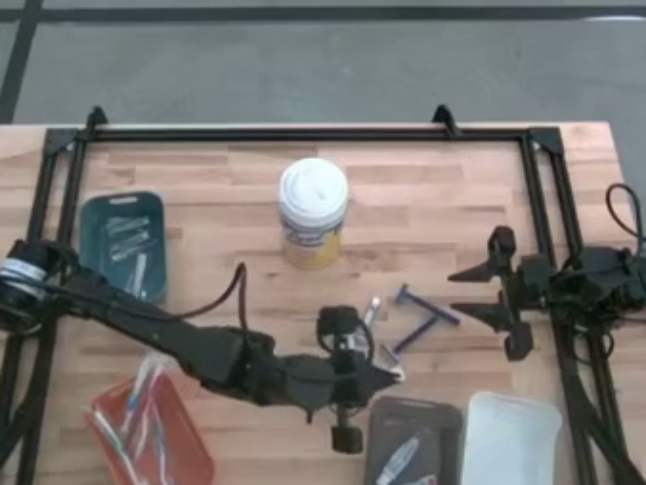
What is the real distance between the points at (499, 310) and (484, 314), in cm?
2.8
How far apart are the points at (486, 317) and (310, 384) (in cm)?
33.4
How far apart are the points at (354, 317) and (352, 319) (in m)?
0.004
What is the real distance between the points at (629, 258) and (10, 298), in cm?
76.4
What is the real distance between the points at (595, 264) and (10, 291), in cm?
71.3
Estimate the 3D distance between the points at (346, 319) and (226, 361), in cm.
16.5
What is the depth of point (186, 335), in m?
0.710
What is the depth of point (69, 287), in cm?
66.2
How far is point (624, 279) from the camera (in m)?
0.778
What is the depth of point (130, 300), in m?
0.687
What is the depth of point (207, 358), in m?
0.710
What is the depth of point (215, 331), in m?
0.722
